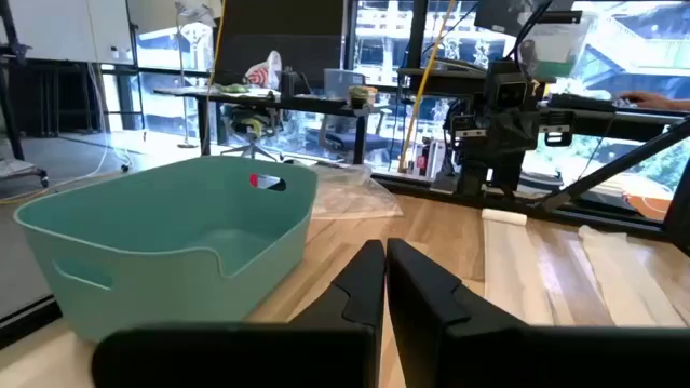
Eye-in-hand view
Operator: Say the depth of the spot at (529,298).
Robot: ~43.9 cm
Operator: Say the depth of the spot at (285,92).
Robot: ~232.6 cm
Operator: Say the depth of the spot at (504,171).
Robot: ~76.7 cm
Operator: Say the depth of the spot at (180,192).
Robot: ~47.1 cm
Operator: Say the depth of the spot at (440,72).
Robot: ~112.6 cm
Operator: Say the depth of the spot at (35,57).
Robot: ~336.4 cm
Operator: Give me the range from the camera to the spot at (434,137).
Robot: ~337.1 cm
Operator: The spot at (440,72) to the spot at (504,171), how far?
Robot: ~49.8 cm
